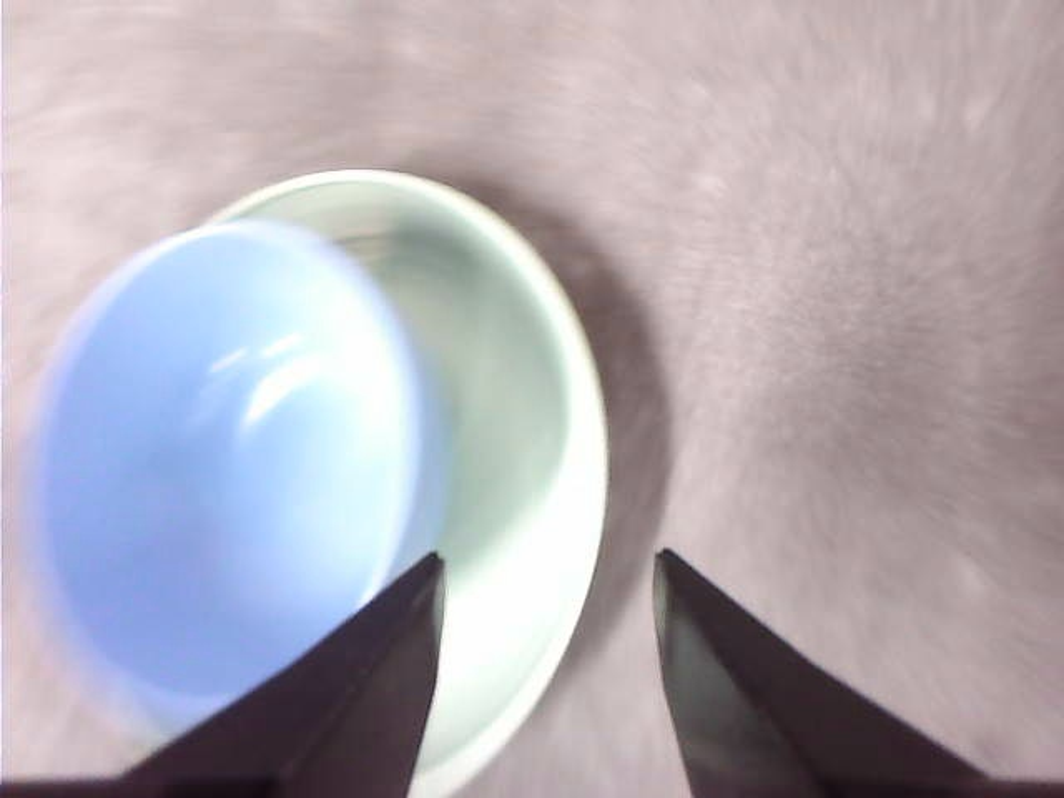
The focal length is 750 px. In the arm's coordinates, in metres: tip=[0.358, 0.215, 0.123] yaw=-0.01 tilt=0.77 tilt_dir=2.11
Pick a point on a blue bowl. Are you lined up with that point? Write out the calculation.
Blue bowl: at (238, 464)
Going straight down, the gripper lands at: (698, 587)
Gap right in the picture ≈ -0.147 m
Gap up in the picture ≈ 0.039 m
Picture right, in the arm's axes = (cos(yaw), sin(yaw)) = (cos(-0.01), sin(-0.01)) = (1.000, -0.010)
Picture up, in the arm's axes = (-sin(yaw), cos(yaw)) = (0.010, 1.000)
Move = gap right * picture right + gap up * picture up = -0.147 * (1.000, -0.010) + 0.039 * (0.010, 1.000) = (-0.147, 0.040) m
Goal = tip + move = (0.358, 0.215) + (-0.147, 0.040) = (0.211, 0.255) m
Distance to move = sqrt((-0.147)^2 + 0.040^2) = 0.152 m
Lined up (within 0.02 m)? 0.152 >= 0.02, so no
